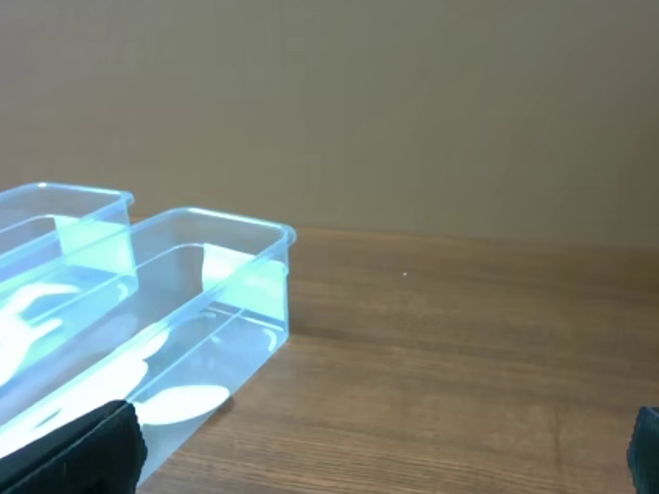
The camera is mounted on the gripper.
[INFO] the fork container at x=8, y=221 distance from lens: 51.8cm
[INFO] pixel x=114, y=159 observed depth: 70.0cm
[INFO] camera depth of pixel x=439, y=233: 62.3cm
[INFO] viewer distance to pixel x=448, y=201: 60.1cm
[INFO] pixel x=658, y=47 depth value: 47.2cm
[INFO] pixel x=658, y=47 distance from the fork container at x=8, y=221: 66.5cm
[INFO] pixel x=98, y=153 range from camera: 70.3cm
